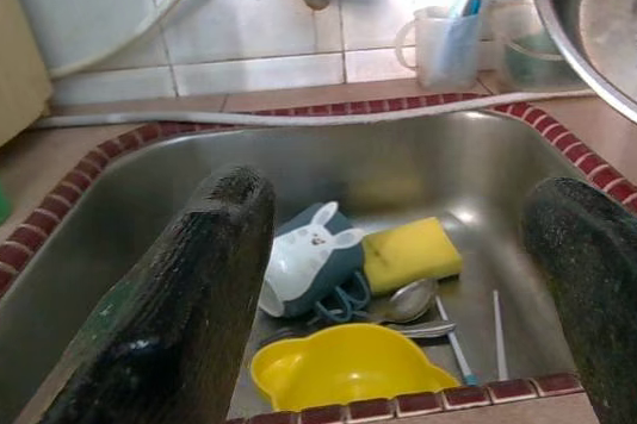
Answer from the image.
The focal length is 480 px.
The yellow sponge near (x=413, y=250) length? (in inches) 3.8 in
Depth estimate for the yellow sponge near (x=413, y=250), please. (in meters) 0.488 m
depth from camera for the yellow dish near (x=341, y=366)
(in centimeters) 35.6 cm
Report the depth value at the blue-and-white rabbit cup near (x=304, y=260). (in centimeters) 42.9 cm
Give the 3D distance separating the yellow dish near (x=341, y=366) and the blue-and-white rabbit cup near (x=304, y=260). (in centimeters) 10.4 cm
